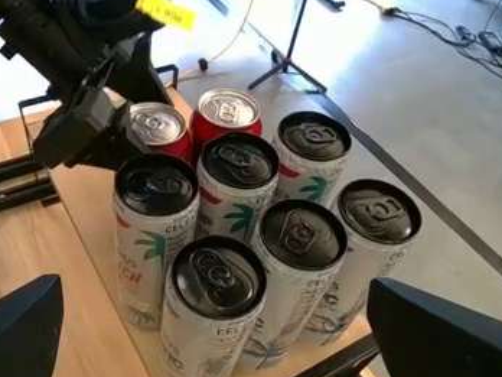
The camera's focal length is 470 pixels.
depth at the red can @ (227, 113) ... 40.4 centimetres
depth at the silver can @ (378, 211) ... 30.2 centimetres
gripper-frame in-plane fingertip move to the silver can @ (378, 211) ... 11.5 centimetres right, 4.9 centimetres down
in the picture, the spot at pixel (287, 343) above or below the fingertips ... below
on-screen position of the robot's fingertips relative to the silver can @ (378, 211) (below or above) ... below
